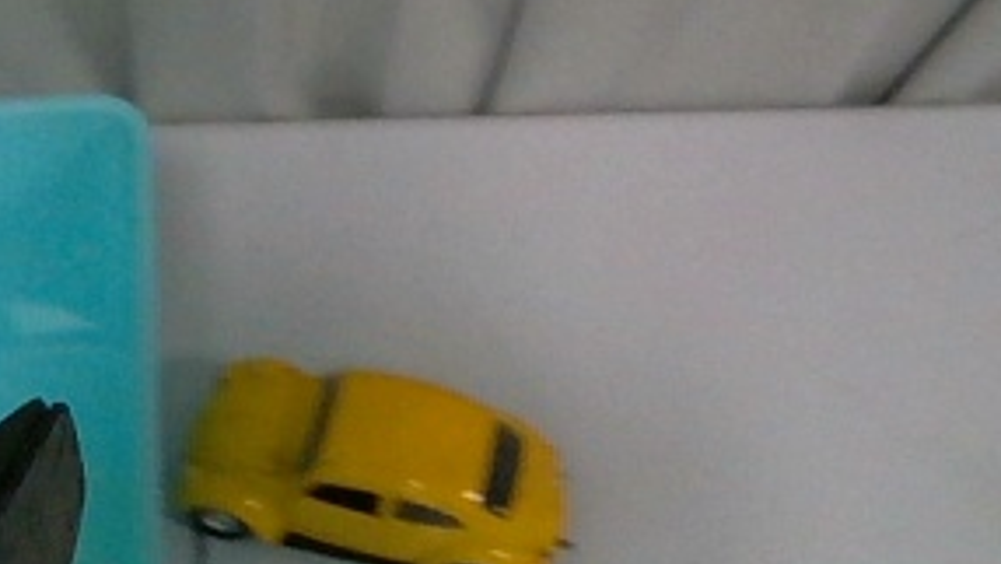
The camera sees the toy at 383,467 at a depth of 36.4 cm.
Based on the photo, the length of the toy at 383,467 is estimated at 10.3 cm.
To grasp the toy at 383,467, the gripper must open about 5.2 cm.
